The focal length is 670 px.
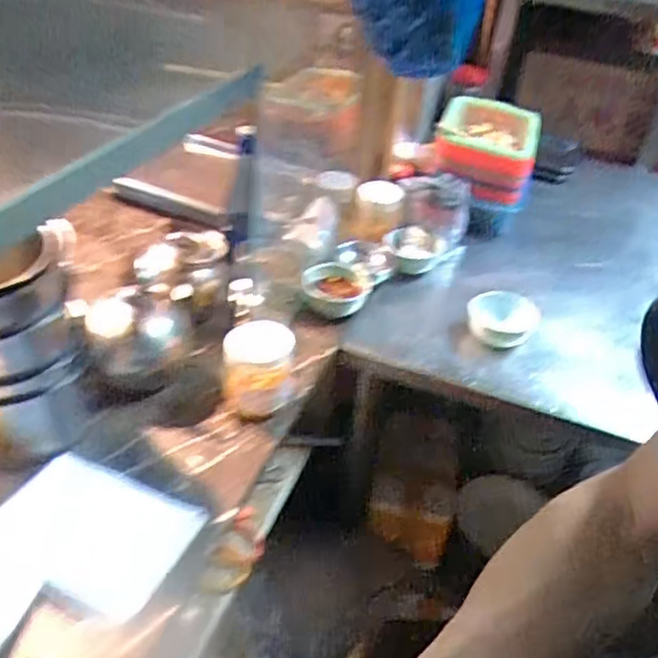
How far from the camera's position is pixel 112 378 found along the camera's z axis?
809 millimetres

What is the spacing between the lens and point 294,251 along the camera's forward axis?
3.573 feet

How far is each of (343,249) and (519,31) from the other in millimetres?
978

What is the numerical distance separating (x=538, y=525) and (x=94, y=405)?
53.4 cm

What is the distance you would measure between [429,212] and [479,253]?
150mm

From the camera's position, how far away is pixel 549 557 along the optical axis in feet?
1.482

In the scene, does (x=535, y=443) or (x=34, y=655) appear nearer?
(x=34, y=655)

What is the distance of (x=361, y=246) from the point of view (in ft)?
3.786

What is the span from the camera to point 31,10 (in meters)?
0.818

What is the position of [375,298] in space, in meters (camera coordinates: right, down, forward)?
(0.077, -0.050, 1.105)

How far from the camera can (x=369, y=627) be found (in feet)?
4.178

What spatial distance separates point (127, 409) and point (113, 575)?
204mm

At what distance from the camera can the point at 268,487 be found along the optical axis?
102.8 cm

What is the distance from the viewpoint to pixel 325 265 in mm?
1073

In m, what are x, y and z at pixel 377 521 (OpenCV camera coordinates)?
(0.091, 0.364, 1.264)

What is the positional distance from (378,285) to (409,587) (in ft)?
2.137

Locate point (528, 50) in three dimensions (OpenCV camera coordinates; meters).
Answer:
(0.527, -0.736, 1.764)

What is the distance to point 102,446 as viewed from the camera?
77.7 cm

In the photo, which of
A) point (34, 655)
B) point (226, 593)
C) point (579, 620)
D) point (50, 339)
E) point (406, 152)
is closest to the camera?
point (579, 620)

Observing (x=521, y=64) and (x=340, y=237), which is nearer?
(x=340, y=237)

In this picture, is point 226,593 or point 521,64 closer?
point 226,593

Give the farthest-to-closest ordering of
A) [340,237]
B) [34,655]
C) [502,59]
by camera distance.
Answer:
[502,59] > [340,237] > [34,655]

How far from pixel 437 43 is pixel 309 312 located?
0.413 metres
